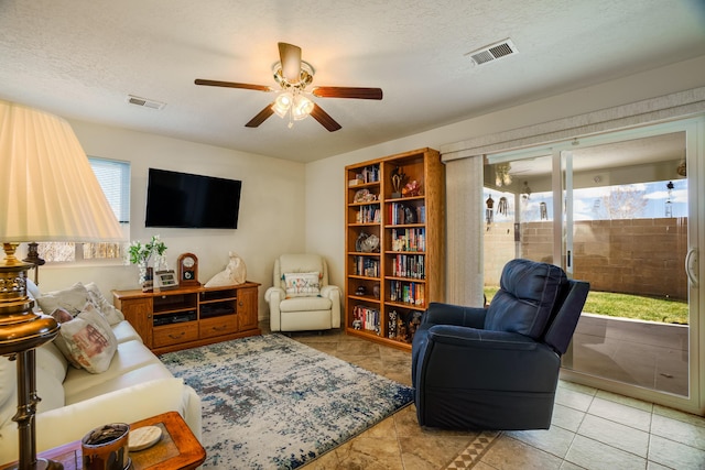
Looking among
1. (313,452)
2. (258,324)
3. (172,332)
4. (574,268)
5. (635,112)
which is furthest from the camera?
(258,324)

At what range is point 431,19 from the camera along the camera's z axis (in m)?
1.81

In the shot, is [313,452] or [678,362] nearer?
[313,452]

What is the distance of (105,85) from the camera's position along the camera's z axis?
2.56m

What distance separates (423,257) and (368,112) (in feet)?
5.21

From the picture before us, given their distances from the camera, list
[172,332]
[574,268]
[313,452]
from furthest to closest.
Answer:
[172,332], [574,268], [313,452]

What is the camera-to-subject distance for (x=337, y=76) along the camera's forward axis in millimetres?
2439

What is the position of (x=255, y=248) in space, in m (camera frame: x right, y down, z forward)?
(-1.41, 0.19, 4.63)

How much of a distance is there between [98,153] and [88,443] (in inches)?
140

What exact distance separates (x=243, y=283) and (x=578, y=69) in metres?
3.88

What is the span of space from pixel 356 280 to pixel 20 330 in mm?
3624

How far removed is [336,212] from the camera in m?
4.67

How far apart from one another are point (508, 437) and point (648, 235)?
6.34ft

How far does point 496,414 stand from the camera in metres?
1.88

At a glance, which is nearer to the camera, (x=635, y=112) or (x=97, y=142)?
(x=635, y=112)

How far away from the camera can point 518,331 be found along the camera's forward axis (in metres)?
1.95

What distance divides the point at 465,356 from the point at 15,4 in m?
3.10

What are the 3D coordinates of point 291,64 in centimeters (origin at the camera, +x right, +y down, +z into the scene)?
(-35, -98, 184)

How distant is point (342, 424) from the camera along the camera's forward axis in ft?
6.69

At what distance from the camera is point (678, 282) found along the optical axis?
2383mm

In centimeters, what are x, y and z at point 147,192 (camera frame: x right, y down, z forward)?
(-239, -50, 372)

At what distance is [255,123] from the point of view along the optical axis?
259 centimetres

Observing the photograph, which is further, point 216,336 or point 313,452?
point 216,336
